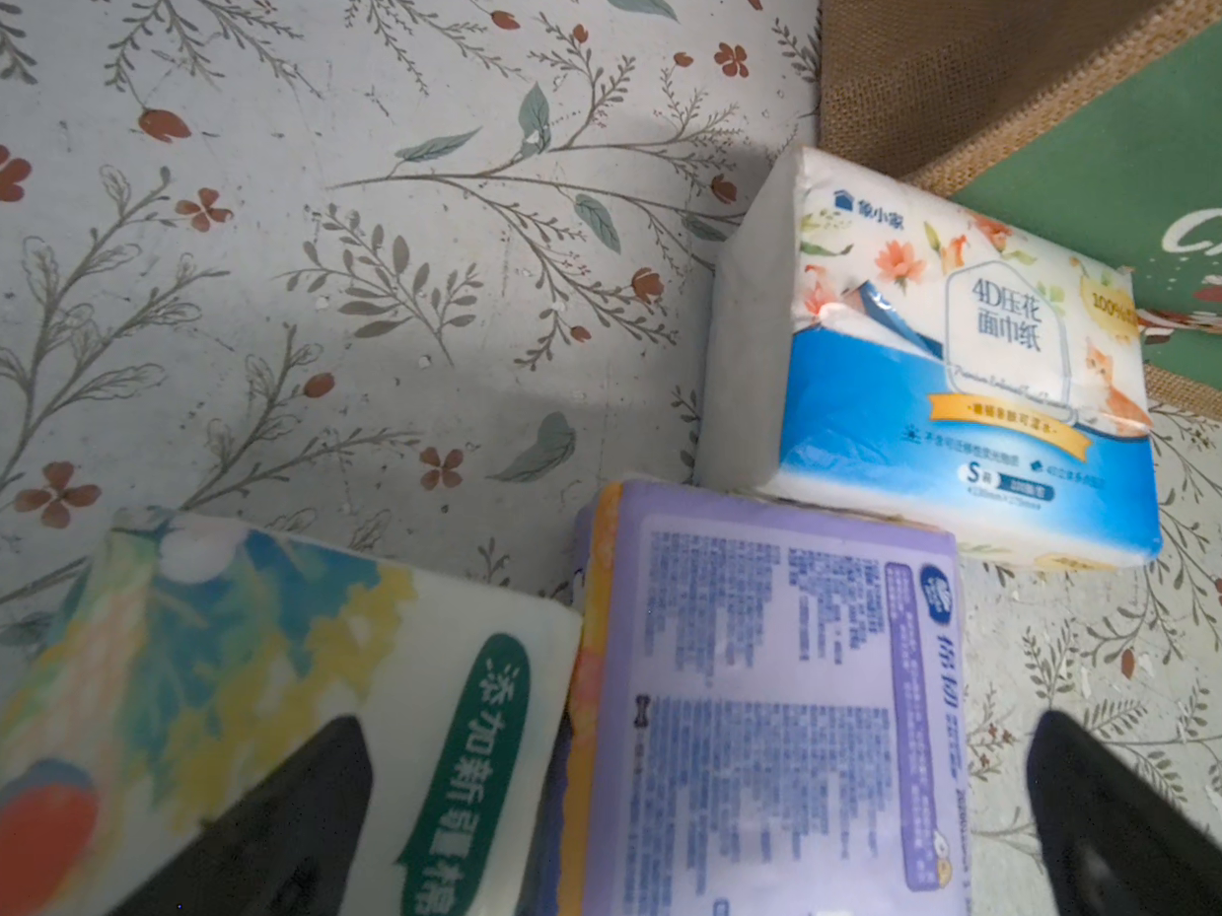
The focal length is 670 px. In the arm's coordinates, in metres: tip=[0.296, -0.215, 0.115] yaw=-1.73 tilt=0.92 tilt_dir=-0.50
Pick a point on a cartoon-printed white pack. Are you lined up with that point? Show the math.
Cartoon-printed white pack: at (212, 705)
Where the gripper would land if lowered straight down: (608, 720)
Gap right in the image ≈ -0.068 m
Gap up in the image ≈ 0.005 m
Image right, in the arm's axes = (cos(yaw), sin(yaw)) = (cos(-1.73), sin(-1.73)) = (-0.159, -0.987)
Image up, in the arm's axes = (-sin(yaw), cos(yaw)) = (0.987, -0.159)
Move = gap right · image right + gap up · image up = -0.068 · (-0.159, -0.987) + 0.005 · (0.987, -0.159) = (0.016, 0.066) m
New position = tip + move = (0.296, -0.215) + (0.016, 0.066) = (0.312, -0.149) m
Length of the move = √(0.016² + 0.066²) = 0.068 m
Lined up (within 0.02 m)? 0.068 ≥ 0.02, so no
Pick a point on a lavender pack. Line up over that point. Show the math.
Lavender pack: at (774, 705)
Where the gripper would land if lowered straight down: (608, 720)
Gap right in the image ≈ 0.036 m
Gap up in the image ≈ 0.002 m
Image right, in the arm's axes = (cos(yaw), sin(yaw)) = (cos(-1.73), sin(-1.73)) = (-0.159, -0.987)
Image up, in the arm's axes = (-sin(yaw), cos(yaw)) = (0.987, -0.159)
Move = gap right · image right + gap up · image up = 0.036 · (-0.159, -0.987) + 0.002 · (0.987, -0.159) = (-0.004, -0.036) m
New position = tip + move = (0.296, -0.215) + (-0.004, -0.036) = (0.292, -0.251) m
Length of the move = √((-0.004)² + (-0.036)²) = 0.036 m
Lined up already (within 0.02 m)? 0.036 ≥ 0.02, so no
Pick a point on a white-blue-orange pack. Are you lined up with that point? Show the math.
White-blue-orange pack: at (959, 376)
Where the gripper would land if lowered straight down: (608, 720)
Gap right in the image ≈ 0.090 m
Gap up in the image ≈ 0.076 m
Image right, in the arm's axes = (cos(yaw), sin(yaw)) = (cos(-1.73), sin(-1.73)) = (-0.159, -0.987)
Image up, in the arm's axes = (-sin(yaw), cos(yaw)) = (0.987, -0.159)
Move = gap right · image right + gap up · image up = 0.090 · (-0.159, -0.987) + 0.076 · (0.987, -0.159) = (0.061, -0.101) m
New position = tip + move = (0.296, -0.215) + (0.061, -0.101) = (0.357, -0.316) m
Length of the move = √(0.061² + (-0.101)²) = 0.118 m
Lined up (within 0.02 m)? 0.118 ≥ 0.02, so no
